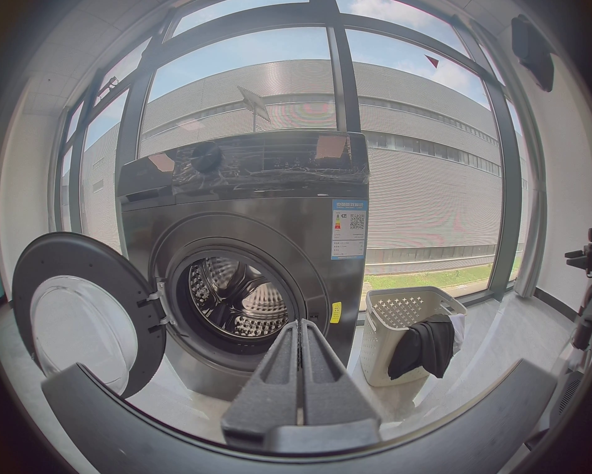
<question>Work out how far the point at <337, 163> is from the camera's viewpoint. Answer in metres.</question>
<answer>0.260 metres</answer>
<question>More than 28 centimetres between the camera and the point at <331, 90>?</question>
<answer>yes</answer>
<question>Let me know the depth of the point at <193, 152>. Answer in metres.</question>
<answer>0.259 metres</answer>
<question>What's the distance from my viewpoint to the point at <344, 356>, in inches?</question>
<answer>13.9 inches</answer>
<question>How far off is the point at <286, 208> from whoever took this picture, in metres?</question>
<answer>0.280 metres</answer>
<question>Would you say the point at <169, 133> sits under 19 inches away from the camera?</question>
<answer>no</answer>
